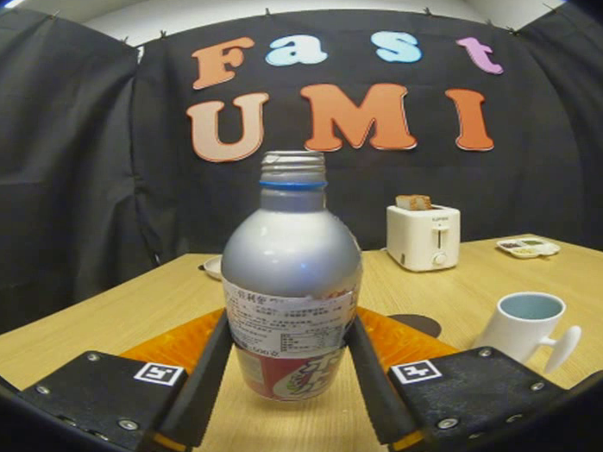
- Is the silver juice bottle located at 291,268 or the dark coaster located at 421,323 the nearer one?
- It looks like the silver juice bottle is nearer.
- how wide is the silver juice bottle located at 291,268, more than 1 inch? Reply YES or NO.
- YES
- How far is it from the toaster located at 424,229 over to the dark coaster located at 421,323? [inches]
- Looks like 10.3 inches.
